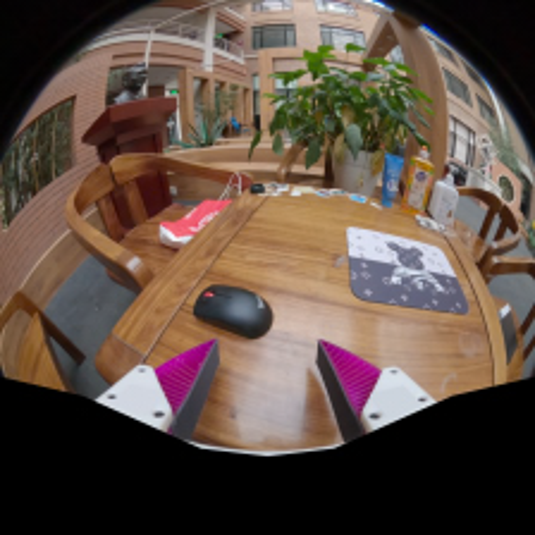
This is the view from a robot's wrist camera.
> Would you say the small black mouse at 244,314 is wider than 0.026 m? (Y/N)
Y.
> Give the true size of the small black mouse at 244,314 along its longest axis. Report lengths in metres.
0.091 m.
> Using depth, how far is the potted plant at 354,118 from the small black mouse at 244,314? Report lengths in metres.
0.991 m.
